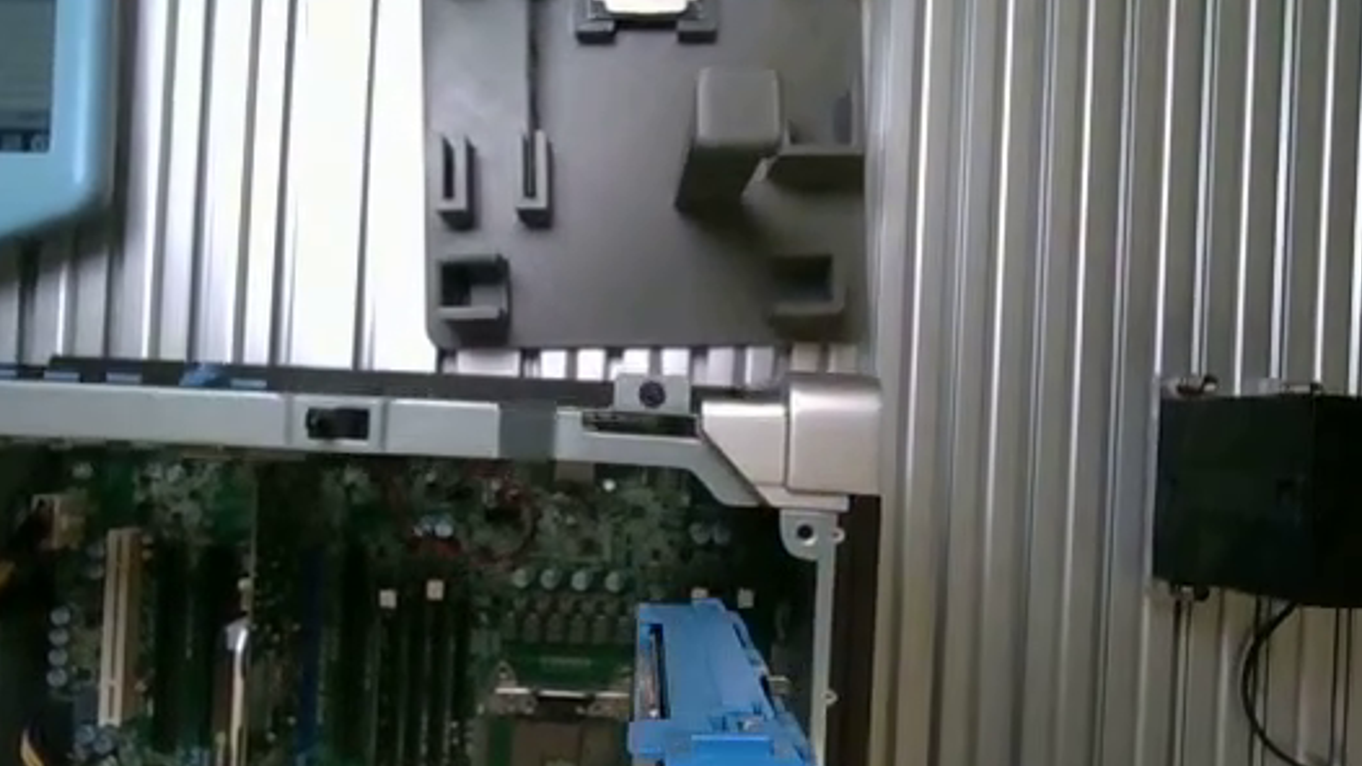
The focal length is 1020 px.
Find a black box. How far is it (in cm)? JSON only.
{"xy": [1316, 487], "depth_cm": 38.4}
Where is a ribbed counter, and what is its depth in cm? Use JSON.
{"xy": [1057, 179], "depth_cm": 48.9}
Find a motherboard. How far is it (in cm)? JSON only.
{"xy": [410, 643], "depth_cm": 45.5}
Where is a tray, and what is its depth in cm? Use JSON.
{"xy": [643, 179], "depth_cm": 47.7}
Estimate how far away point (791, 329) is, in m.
0.480
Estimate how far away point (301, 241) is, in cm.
47.7
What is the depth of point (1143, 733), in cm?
48.6
